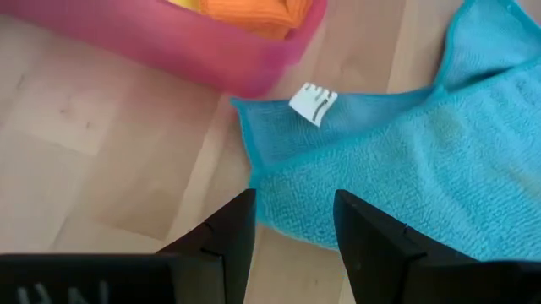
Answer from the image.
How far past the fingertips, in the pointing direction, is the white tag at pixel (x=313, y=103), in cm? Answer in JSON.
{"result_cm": 5.8}

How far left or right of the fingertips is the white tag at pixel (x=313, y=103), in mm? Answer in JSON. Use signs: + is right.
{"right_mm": 12}

